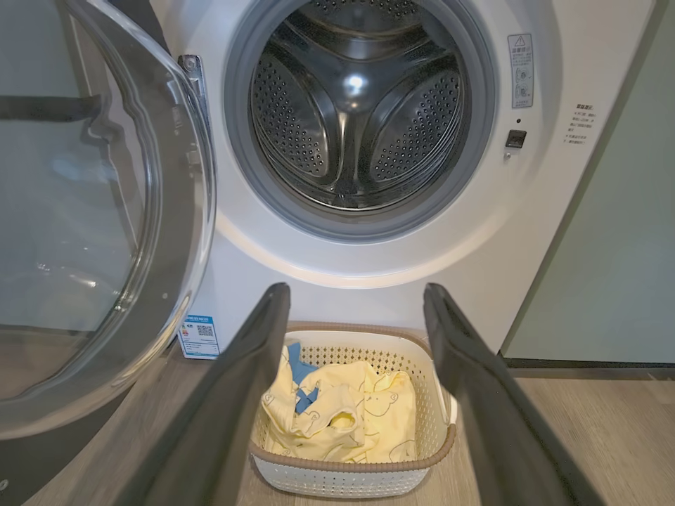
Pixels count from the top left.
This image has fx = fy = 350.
Question: is the surface at x=495, y=136 more distant from the lens than the surface at x=261, y=210
Write 1 for yes and 0 for no.
Answer: 0

Question: Roughly how far is the surface at x=184, y=47 from the surface at x=372, y=355 in the actual scene (millimetres)? Digits only.
Answer: 529

Question: Which of the surface at x=372, y=355 or the surface at x=197, y=170 is the shorter distance from the camera?
Answer: surface at x=197, y=170

Question: Give me the range from the camera to the surface at x=184, y=47. Give it in millimetres. Digits only.
Answer: 389

Question: distance camera the surface at x=564, y=390
Give it in millimetres. Digits only.
Answer: 688

Question: 200 mm — is the surface at x=652, y=242 closer than that to the camera? Write 1 for yes and 0 for no.
Answer: 0

